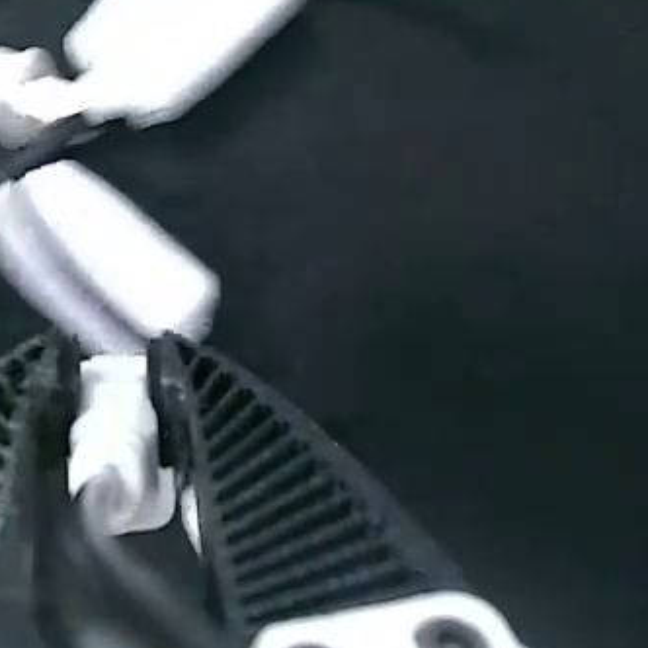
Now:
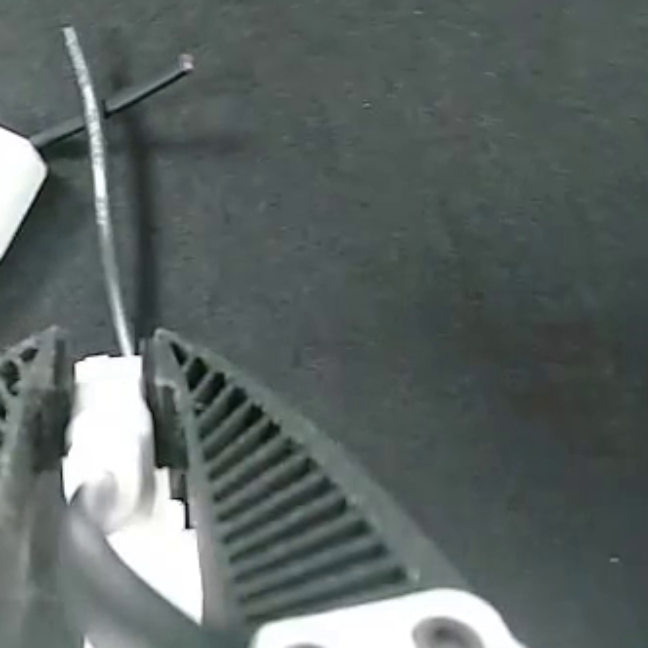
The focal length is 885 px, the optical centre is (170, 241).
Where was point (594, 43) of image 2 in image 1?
out of view
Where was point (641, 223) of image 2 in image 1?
out of view
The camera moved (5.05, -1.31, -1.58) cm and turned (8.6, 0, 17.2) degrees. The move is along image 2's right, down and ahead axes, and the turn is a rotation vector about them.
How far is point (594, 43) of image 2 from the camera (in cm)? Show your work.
Same point in image 1: out of view, so can't triangulate
Estimated depth ≈ 23.6 cm
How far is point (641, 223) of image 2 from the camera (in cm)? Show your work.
Same point in image 1: out of view, so can't triangulate
Estimated depth ≈ 21.9 cm
